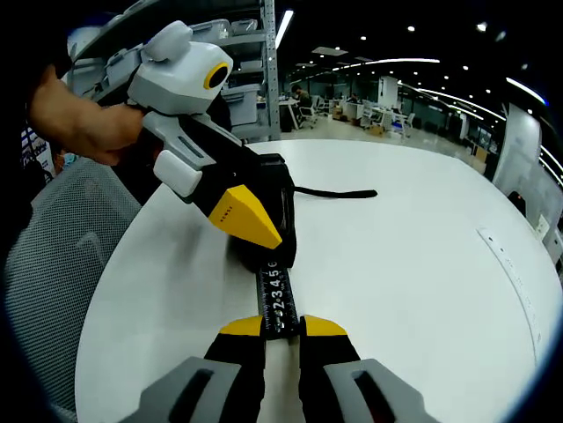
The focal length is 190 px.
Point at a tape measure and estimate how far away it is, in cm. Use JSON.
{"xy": [276, 304], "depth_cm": 11.8}
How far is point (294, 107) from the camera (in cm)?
330.8
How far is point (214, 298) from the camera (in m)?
0.140
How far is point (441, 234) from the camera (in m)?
0.189
